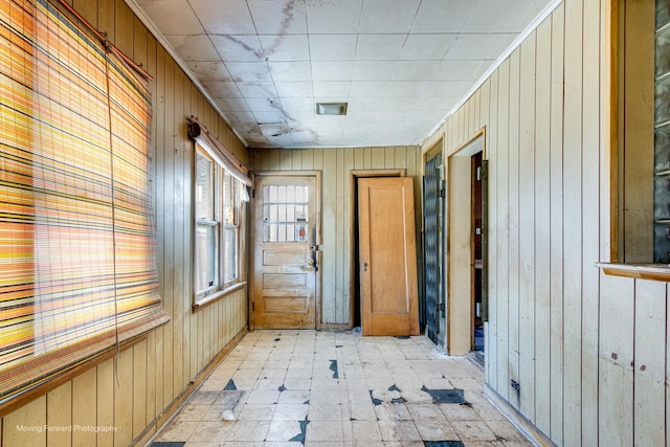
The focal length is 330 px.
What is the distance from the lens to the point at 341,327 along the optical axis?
4.44 m

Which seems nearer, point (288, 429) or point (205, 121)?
point (288, 429)

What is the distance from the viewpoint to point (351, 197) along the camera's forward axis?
4496 mm

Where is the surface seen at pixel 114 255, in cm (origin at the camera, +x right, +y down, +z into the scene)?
(-103, 15, 153)

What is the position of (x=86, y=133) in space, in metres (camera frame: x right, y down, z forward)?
(-1.04, -0.38, 1.36)

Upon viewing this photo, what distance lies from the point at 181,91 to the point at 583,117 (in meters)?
2.51

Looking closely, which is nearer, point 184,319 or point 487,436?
point 487,436

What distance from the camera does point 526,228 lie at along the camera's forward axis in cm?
202

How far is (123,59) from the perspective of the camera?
1.64 metres

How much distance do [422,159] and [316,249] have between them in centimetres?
187

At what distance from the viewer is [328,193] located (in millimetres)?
4516

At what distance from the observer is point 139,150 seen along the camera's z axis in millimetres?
1788

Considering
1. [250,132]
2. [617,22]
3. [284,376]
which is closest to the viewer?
[617,22]

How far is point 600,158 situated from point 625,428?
1.12m

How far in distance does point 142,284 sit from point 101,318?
0.35 m

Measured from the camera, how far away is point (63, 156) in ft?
4.07

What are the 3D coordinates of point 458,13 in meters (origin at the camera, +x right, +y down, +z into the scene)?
(0.68, -1.17, 1.81)

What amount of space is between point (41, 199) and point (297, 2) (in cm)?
149

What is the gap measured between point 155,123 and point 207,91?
0.94m

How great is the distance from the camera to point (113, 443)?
5.28ft

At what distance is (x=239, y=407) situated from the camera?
2367mm

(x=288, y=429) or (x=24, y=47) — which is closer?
(x=24, y=47)

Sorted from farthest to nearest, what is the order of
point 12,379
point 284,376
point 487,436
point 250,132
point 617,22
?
point 250,132 > point 284,376 > point 487,436 > point 617,22 > point 12,379
